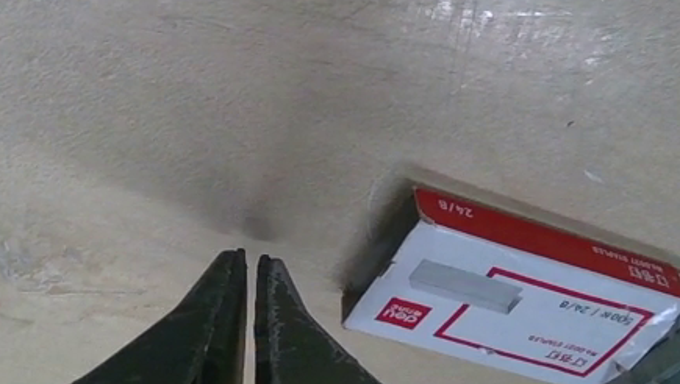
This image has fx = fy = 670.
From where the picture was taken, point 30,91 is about 13 centimetres away.
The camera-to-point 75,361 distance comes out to 19 centimetres.
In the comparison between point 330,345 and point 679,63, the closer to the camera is point 330,345.
